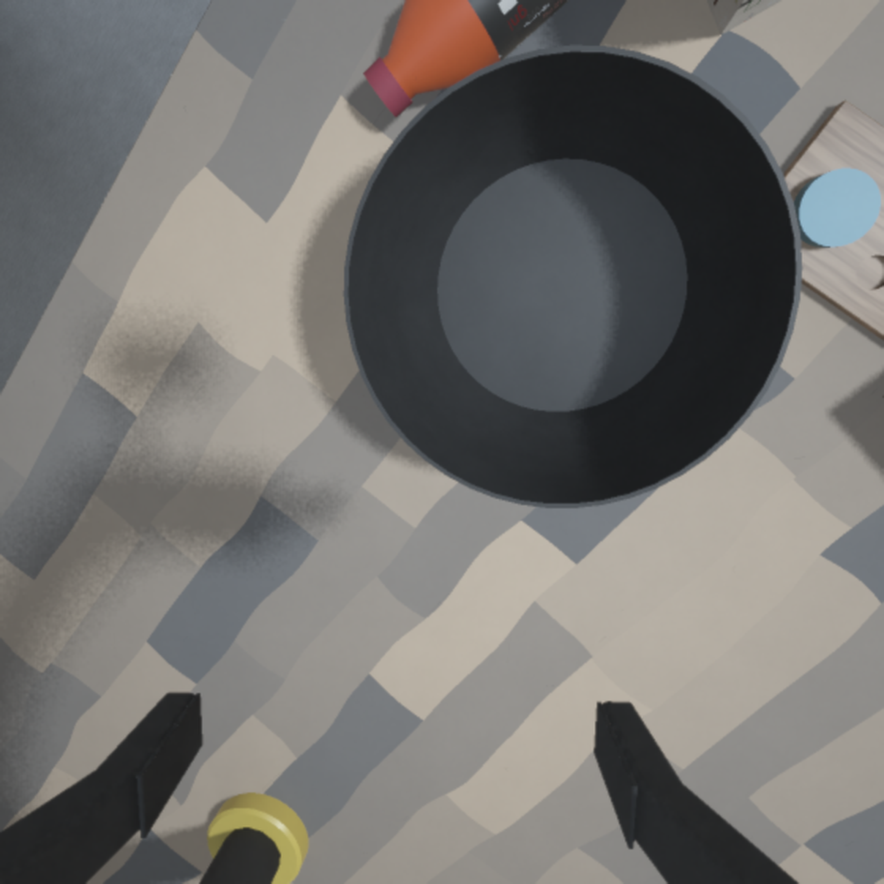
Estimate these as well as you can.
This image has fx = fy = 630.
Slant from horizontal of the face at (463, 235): 0 deg
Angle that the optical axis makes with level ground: 72 deg
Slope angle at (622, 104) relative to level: 83 deg
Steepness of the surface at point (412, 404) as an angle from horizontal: 86 deg
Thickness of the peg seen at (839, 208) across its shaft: 4.1 centimeters
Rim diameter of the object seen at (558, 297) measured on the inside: 20.1 centimeters
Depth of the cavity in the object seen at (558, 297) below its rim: 12.8 centimeters
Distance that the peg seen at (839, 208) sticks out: 1.4 centimeters
